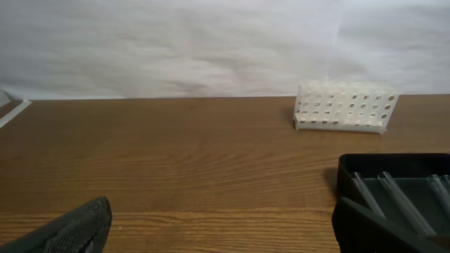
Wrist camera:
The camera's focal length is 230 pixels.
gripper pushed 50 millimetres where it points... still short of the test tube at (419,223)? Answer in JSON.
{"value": true}
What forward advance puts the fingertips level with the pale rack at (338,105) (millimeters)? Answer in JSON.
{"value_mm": 359}
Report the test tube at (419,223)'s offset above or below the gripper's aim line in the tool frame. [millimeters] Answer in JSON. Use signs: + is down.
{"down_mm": 156}
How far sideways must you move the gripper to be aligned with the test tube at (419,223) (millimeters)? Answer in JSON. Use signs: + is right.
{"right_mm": 242}
